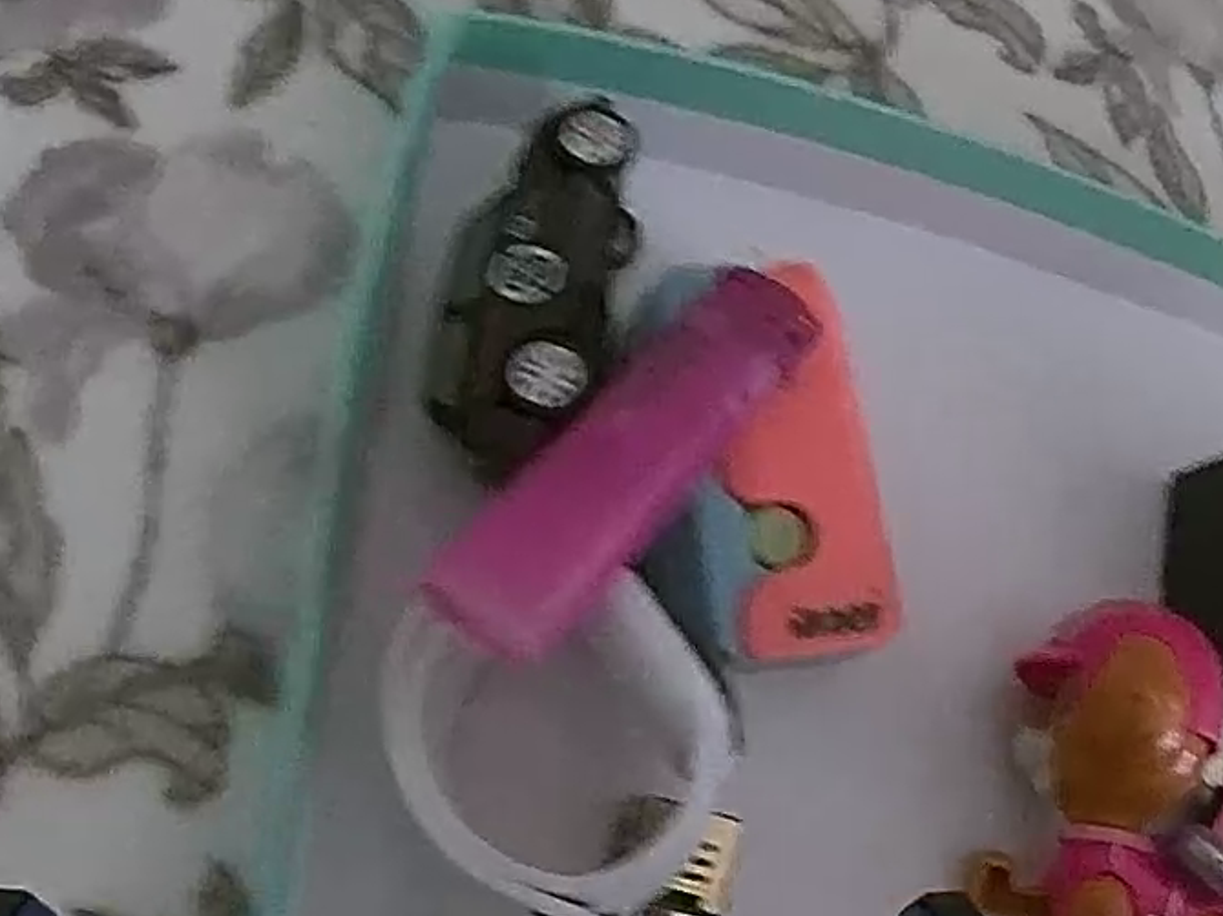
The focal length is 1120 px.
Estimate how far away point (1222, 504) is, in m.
0.192
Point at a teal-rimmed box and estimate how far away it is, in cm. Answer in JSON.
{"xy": [528, 48], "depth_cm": 18.5}
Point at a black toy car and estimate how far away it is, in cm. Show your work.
Location: (528, 280)
Opposite edges: (445, 269), (608, 304)
Span in the image = √((608 - 445)² + (304 - 269)²) = 167 px
Actual span ≈ 2.7 cm
Depth = focal length × actual span / span in the image = 1120 × 2.7 / 167 = 18.1 cm
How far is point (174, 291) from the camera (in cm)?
19.5
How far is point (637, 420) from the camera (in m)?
0.159
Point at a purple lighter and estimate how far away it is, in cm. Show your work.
Location: (528, 568)
Opposite edges: (576, 416), (674, 512)
Span in the image = √((674 - 576)² + (512 - 416)²) = 137 px
Actual span ≈ 1.9 cm
Depth = focal length × actual span / span in the image = 1120 × 1.9 / 137 = 15.5 cm
